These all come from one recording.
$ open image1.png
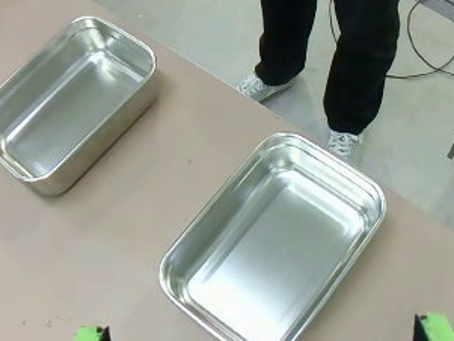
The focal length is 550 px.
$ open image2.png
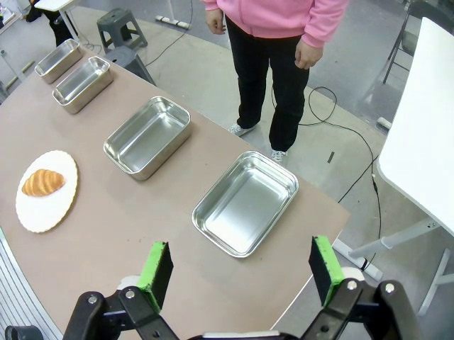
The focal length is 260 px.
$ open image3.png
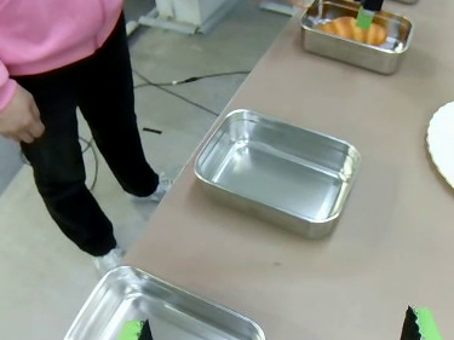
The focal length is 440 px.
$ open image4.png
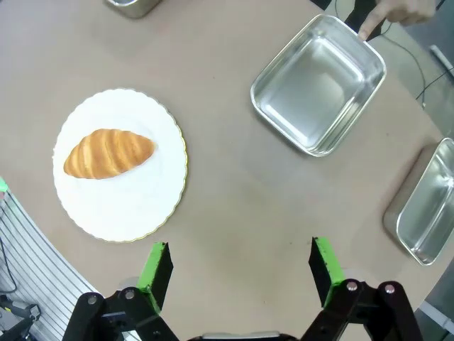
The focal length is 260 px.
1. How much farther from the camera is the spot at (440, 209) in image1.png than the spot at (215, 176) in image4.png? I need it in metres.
1.093
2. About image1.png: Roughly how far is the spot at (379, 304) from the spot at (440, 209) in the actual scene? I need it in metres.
1.086
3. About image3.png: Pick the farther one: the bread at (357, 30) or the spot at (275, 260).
bread at (357, 30)
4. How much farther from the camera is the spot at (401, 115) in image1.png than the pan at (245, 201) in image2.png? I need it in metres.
1.089
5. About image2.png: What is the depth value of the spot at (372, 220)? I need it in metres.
1.338
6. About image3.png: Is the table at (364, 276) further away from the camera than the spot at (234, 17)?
nope
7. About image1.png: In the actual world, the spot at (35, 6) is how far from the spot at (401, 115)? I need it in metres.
1.213
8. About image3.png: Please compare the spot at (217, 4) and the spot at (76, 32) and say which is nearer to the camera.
spot at (76, 32)
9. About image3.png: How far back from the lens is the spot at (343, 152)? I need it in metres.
0.539
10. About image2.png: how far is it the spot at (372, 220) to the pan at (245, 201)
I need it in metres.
1.195
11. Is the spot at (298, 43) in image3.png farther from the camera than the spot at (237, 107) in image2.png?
nope
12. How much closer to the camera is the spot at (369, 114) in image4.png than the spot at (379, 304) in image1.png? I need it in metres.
0.122
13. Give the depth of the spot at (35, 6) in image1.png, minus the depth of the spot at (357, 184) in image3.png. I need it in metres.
0.103
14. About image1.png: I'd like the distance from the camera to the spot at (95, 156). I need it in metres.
0.536
